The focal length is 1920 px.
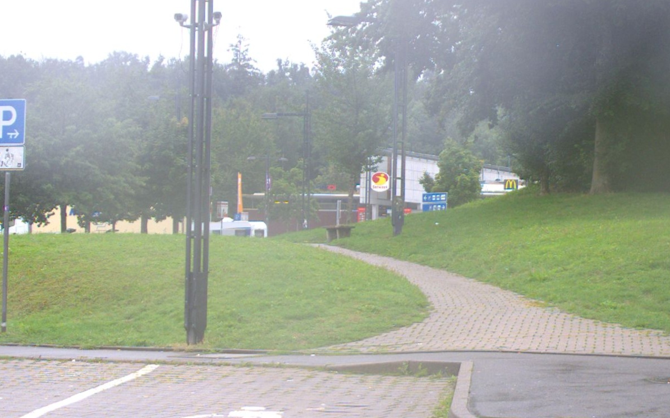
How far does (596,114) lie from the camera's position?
4946 centimetres

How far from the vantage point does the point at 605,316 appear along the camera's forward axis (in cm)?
2457

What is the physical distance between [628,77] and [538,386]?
30363 mm

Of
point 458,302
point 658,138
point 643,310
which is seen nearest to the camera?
point 643,310

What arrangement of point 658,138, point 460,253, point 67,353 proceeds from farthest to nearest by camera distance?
point 658,138
point 460,253
point 67,353

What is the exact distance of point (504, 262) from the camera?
35.1 meters

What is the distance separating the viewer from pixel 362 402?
16.8 m

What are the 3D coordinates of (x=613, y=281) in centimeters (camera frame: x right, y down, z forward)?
(413, 107, 2842)

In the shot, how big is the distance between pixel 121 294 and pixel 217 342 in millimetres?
4836

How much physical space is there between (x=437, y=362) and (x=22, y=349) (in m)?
6.67

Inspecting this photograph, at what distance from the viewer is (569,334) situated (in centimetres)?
2246

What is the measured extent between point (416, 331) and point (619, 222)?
1477 cm

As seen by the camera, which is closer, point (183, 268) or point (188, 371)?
point (188, 371)

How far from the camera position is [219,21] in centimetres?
2334

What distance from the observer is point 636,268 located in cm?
2913

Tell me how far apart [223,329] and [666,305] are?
6086 millimetres

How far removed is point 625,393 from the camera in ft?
51.9

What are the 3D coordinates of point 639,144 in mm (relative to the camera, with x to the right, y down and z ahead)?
(7221, -1517, 45481)

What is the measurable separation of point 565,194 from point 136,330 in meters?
25.8

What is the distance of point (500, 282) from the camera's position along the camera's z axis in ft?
105

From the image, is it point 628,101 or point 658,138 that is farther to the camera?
point 658,138

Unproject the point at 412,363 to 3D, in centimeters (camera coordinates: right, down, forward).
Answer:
(78, 153, 1921)

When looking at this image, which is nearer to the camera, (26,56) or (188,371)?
(188,371)
